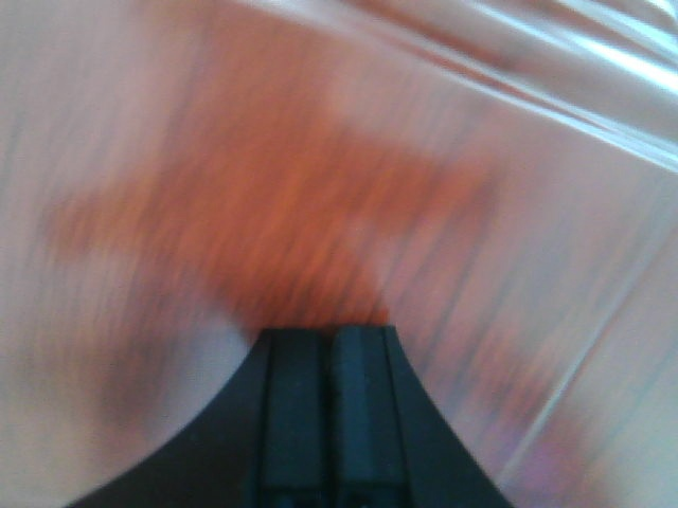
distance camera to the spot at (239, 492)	61 millimeters
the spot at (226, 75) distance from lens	110 millimeters
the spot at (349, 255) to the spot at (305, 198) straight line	16 millimeters
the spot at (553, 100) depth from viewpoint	107 millimeters
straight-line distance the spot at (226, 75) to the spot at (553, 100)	67 millimeters
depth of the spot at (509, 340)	121 millimeters
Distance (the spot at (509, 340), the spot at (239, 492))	80 millimeters
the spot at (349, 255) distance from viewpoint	120 millimeters
